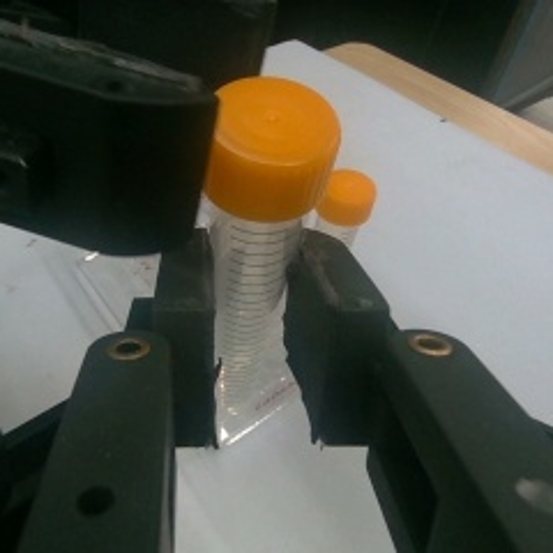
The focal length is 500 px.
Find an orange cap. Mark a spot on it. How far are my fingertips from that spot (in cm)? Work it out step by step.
Where the fingertips would meet: at (253, 305), depth ≈ 11.2 cm
Orange cap: at (277, 132), depth ≈ 6.3 cm
Ahead = object depth - fingertip depth = 6.3 - 11.2 = -4.9 cm
Right of the fingertips ≈ -0.1 cm
Down from the fingertips ≈ -2.5 cm
Total distance = sqrt(ahead^2 + right^2 + down^2) = sqrt((-4.9)^2 + (-0.1)^2 + (-2.5)^2) = 5.5 cm
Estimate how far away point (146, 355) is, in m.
0.066
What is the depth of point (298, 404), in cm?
25.5
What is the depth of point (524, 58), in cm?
144.2
